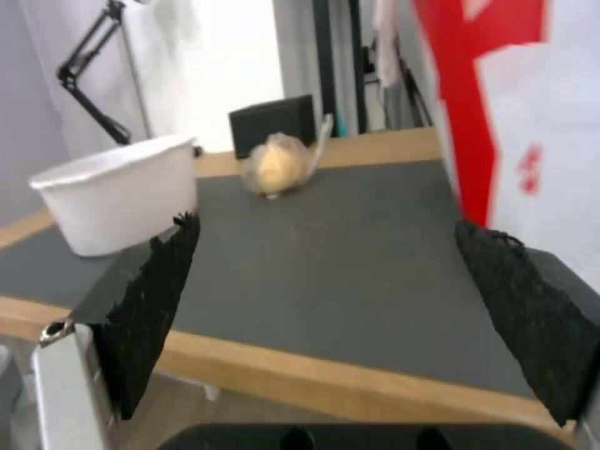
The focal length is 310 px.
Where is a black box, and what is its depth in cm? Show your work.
Position in the image: (290, 116)
Opposite edges: (232, 134), (313, 119)
Span in the image = √((313 − 232)² + (134 − 119)²) = 82 px
Actual span ≈ 21.8 cm
Distance = focal length × actual span / span in the image = 310 × 21.8 / 82 = 82.4 cm
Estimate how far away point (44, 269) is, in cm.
45.7
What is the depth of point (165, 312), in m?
0.094
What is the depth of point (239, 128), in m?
0.804
